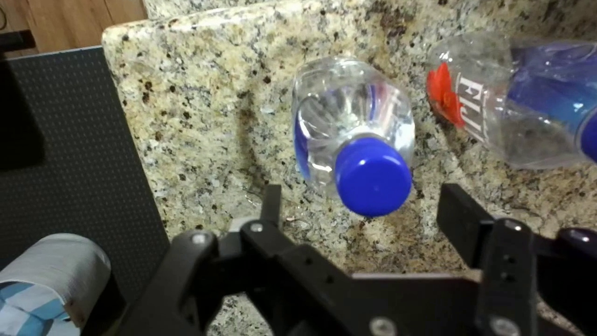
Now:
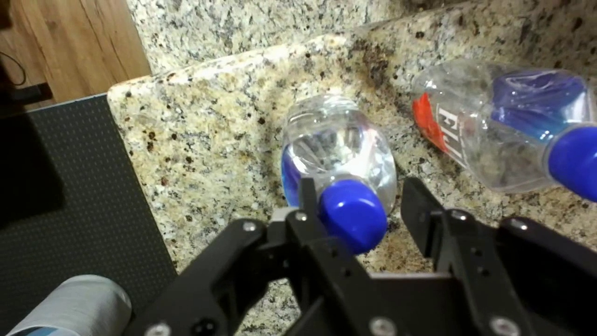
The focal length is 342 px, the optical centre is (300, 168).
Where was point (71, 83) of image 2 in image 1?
[55, 33]
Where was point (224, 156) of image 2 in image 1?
[224, 114]
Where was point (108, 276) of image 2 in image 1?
[88, 236]
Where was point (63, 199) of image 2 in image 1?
[44, 154]
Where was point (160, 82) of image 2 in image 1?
[161, 27]
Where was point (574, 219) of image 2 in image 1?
[569, 206]
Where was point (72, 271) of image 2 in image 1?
[50, 229]
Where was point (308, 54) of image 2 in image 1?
[323, 11]
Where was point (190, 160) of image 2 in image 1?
[188, 116]
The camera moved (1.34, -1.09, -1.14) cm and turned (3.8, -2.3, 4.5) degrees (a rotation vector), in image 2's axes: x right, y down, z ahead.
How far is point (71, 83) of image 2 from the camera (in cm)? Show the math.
Match in image 1: (55, 33)
Lens distortion: small
With the camera's turn undone = (55, 33) rotated by (-3.8, 2.3, -4.5) degrees = (72, 80)
Shift in y = 80 - 83 = -3 px, too small to triangulate
Estimated depth ≈ 125.1 cm
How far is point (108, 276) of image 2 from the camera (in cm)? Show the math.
Match in image 1: (88, 236)
Lens distortion: small
With the camera's turn undone = (88, 236) rotated by (-3.8, 2.3, -4.5) degrees = (110, 274)
Shift in x = 110 - 108 = 2 px, too small to triangulate
Estimated depth ≈ 152.5 cm
